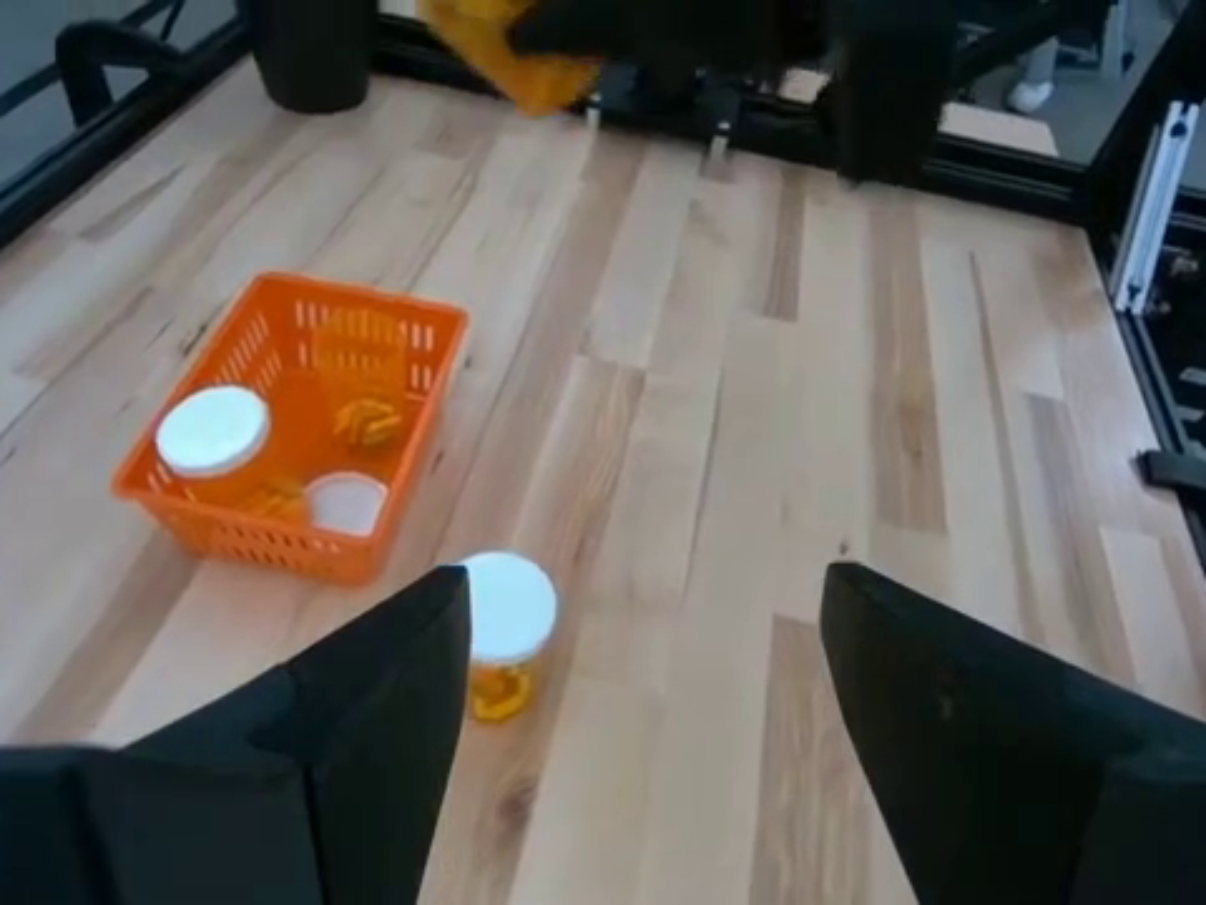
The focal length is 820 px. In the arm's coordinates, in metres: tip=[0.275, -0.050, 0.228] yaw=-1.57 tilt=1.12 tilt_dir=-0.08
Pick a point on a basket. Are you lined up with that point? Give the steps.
Basket: pixel (265, 348)
Where the gripper would land if it went straight down: below the picture
Offset right in the picture ≈ -0.147 m
Offset up in the picture ≈ 0.275 m
Picture right, in the arm's axes = (cos(yaw), sin(yaw)) = (cos(-1.57), sin(-1.57)) = (0.001, -1.000)
Picture up, in the arm's axes = (-sin(yaw), cos(yaw)) = (1.000, 0.001)
Move = offset right · picture right + offset up · picture up = -0.147 · (0.001, -1.000) + 0.275 · (1.000, 0.001) = (0.275, 0.147) m
Goal = tip + move = (0.275, -0.050) + (0.275, 0.147) = (0.550, 0.097) m
Length of the move = √(0.275² + 0.147²) = 0.312 m
Lined up (within 0.02 m)? 0.312 ≥ 0.02, so no
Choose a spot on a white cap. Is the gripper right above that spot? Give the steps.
White cap: pixel (214, 426)
Where the gripper would land if it went straight down: below the picture
Offset right in the picture ≈ -0.137 m
Offset up in the picture ≈ 0.179 m
Picture right, in the arm's axes = (cos(yaw), sin(yaw)) = (cos(-1.57), sin(-1.57)) = (0.001, -1.000)
Picture up, in the arm's axes = (-sin(yaw), cos(yaw)) = (1.000, 0.001)
Move = offset right · picture right + offset up · picture up = -0.137 · (0.001, -1.000) + 0.179 · (1.000, 0.001) = (0.179, 0.137) m
Goal = tip + move = (0.275, -0.050) + (0.179, 0.137) = (0.454, 0.087) m
Length of the move = √(0.179² + 0.137²) = 0.225 m
Lined up (within 0.02 m)? 0.225 ≥ 0.02, so no
